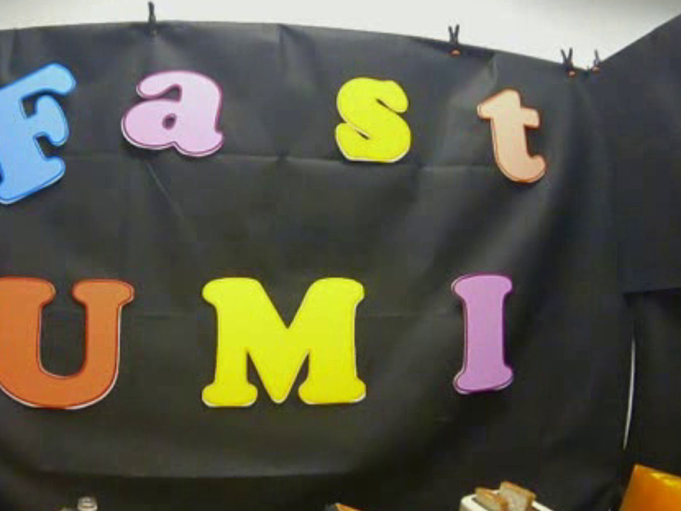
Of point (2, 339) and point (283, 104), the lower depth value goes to point (2, 339).
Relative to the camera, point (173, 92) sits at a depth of 111 centimetres.
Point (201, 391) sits 99 centimetres from the camera.
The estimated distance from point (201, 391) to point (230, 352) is 11 centimetres.
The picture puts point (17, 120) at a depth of 99 centimetres.
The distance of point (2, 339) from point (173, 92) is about 73 centimetres.
